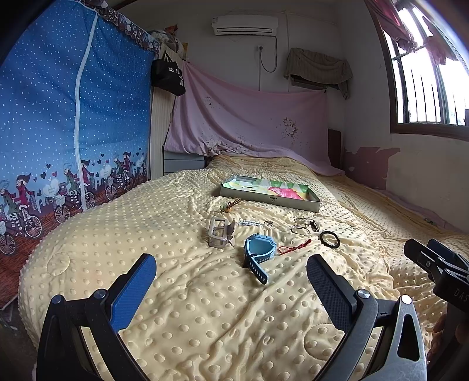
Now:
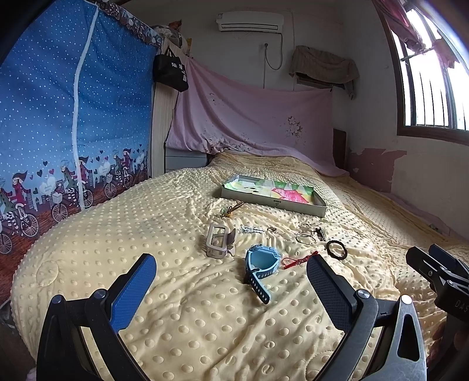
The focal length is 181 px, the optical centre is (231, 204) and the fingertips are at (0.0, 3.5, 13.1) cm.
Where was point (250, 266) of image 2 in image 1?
[249, 251]
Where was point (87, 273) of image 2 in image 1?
[98, 263]
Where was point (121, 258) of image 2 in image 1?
[130, 248]
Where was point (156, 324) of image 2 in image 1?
[164, 304]
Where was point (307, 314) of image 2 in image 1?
[302, 292]
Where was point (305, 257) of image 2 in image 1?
[300, 245]
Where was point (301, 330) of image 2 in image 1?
[297, 305]
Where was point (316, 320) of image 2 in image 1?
[311, 297]
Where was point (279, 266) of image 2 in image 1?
[276, 253]
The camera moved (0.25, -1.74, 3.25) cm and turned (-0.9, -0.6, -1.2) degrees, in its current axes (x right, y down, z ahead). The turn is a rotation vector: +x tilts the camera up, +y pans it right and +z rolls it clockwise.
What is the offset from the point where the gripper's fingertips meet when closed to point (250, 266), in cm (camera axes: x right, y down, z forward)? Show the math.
In image 1: (249, 251)
Lens distortion: small
Without the rotation = (249, 251) rotated by (0.9, 0.6, 1.2) degrees = (250, 248)
Shift in y = 248 - 266 = -18 px
Pixels from centre = 248 - 204 = 44 px
Depth = (focal length * move down - pixels from centre * move ahead) / shift = (181 * (-1.74) - 44 * 3.25) / (-18) = (-314.94 - 143) / (-18) = -457.94 / (-18) = 25.4 cm
Right of the camera: about 2.8 cm
Down from the camera: about 9.0 cm
Offset = (right, down, depth) - fingertips = (2.8, 9.0, 25.4) - (0.0, 3.5, 13.1) = (2.8, 5.5, 12.3) cm
Between the fingers? no
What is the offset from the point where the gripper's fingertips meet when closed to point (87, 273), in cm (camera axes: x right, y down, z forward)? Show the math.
In image 1: (98, 263)
Lens distortion: too large to triangulate
Estimated depth: about 18.7 cm
Right of the camera: about -21.1 cm
Down from the camera: about 10.2 cm
Offset = (right, down, depth) - fingertips = (-21.1, 10.2, 18.7) - (0.0, 3.5, 13.1) = (-21.1, 6.7, 5.6) cm
Between the fingers? no
